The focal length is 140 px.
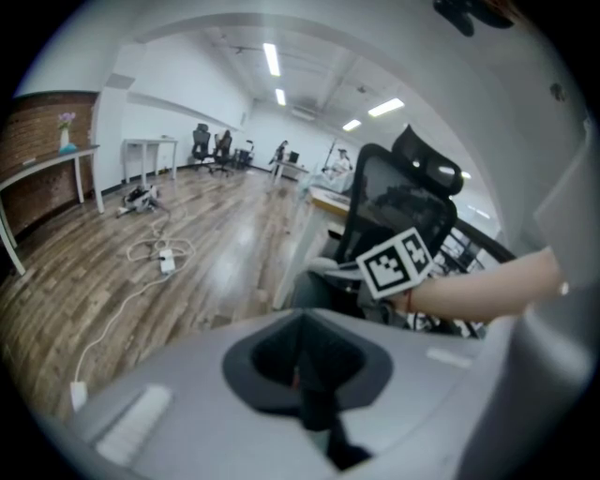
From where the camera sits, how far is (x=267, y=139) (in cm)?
474.7

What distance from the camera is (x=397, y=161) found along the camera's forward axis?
1.275 feet

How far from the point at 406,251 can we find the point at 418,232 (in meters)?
0.436

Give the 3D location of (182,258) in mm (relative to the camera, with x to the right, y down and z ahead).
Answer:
(-906, 136, 894)

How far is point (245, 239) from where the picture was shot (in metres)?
1.378

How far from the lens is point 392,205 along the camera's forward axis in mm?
428

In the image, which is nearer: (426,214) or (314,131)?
(426,214)

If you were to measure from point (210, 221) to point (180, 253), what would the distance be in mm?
594

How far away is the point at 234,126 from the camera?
3.928 meters

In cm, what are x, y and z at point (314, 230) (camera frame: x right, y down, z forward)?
(5.7, -4.2, 56.0)

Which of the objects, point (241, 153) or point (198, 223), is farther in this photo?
point (241, 153)

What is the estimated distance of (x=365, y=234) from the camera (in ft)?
1.467

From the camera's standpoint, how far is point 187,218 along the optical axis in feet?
4.269

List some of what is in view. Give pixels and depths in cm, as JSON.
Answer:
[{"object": "chair", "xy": [404, 191], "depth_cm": 41.6}]

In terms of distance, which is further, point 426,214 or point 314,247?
point 314,247

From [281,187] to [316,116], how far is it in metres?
3.464

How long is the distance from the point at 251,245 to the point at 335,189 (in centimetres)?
92.3

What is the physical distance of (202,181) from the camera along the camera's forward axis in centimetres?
240.3
